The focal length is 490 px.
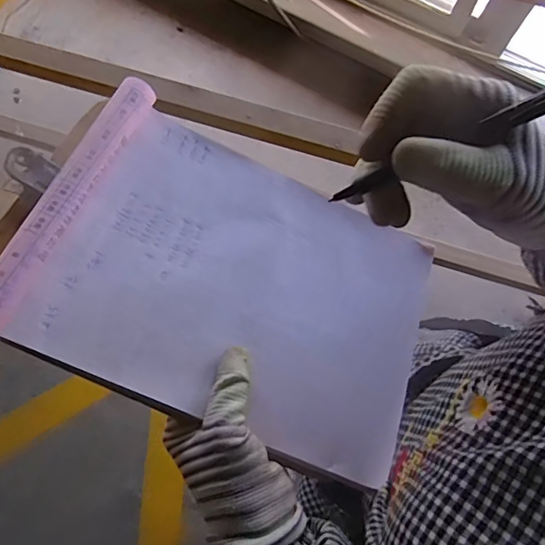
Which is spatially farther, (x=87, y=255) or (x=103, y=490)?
(x=103, y=490)

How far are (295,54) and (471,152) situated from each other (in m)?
1.571

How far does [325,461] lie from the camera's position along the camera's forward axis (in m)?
0.362

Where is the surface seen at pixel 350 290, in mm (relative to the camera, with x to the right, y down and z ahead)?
(65, 15, 414)

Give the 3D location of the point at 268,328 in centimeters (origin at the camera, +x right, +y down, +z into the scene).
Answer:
(-0.3, 4.2, 38.0)

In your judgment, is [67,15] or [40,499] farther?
[67,15]

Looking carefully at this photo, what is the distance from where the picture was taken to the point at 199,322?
364 millimetres

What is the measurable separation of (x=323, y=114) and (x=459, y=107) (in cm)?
155.4

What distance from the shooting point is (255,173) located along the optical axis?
421mm

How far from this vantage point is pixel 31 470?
4.684 feet

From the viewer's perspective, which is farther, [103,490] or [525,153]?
[103,490]

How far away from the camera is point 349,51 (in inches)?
58.18

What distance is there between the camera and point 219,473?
32.1 centimetres

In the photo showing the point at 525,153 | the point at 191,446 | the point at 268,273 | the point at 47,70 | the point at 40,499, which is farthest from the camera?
the point at 40,499

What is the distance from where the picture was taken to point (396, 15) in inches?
52.72

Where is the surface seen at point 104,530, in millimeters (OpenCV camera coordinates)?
(-458, 700, 1412)

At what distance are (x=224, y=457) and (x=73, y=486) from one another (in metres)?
1.319

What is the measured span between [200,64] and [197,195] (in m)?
1.421

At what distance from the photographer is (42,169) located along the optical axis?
355 millimetres

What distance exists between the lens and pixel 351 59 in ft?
5.037

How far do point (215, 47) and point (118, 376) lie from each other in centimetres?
168.8

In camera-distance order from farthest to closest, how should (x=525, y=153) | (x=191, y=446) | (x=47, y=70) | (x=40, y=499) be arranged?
(x=40, y=499) > (x=47, y=70) > (x=191, y=446) > (x=525, y=153)

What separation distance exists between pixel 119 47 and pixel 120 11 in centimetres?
12.9
